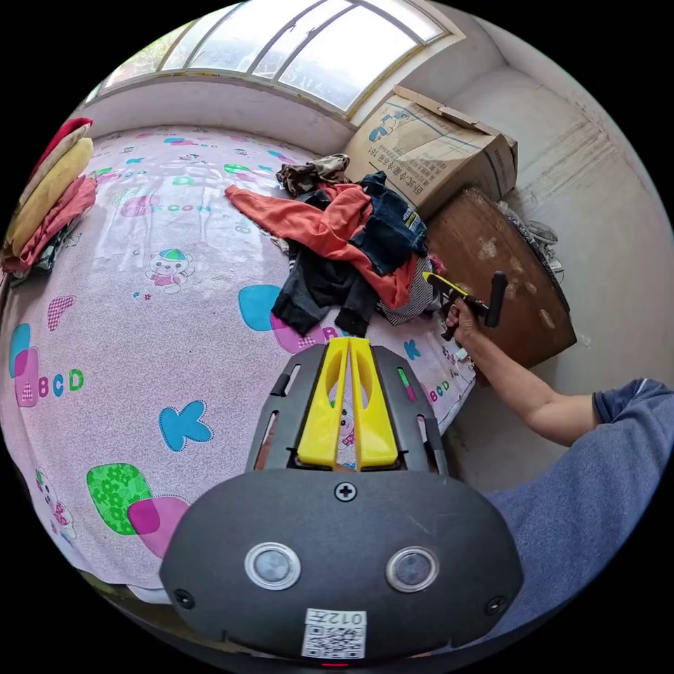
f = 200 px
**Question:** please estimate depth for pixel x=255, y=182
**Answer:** 79.7 cm

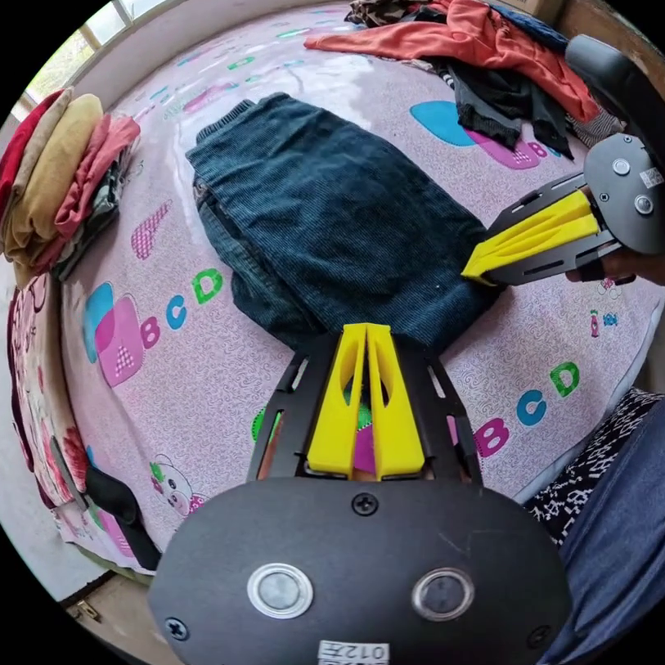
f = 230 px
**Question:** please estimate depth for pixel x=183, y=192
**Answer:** 34.3 cm

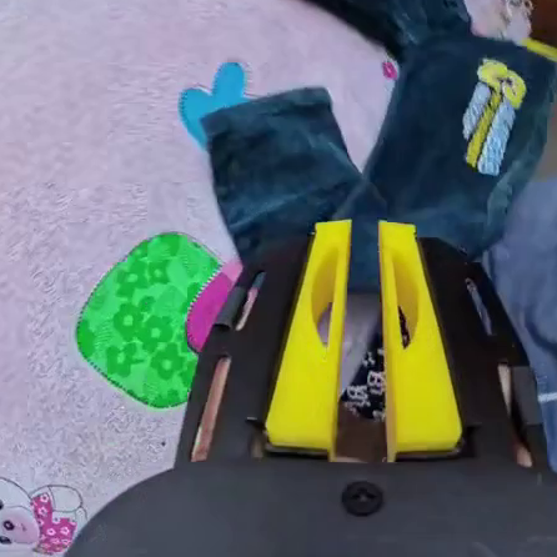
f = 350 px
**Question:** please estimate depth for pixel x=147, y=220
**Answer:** 34.3 cm

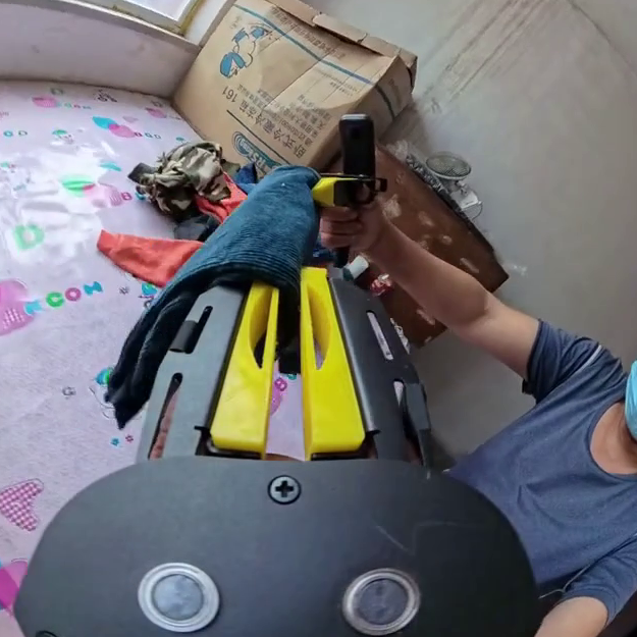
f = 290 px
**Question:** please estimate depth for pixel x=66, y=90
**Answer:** 92.4 cm

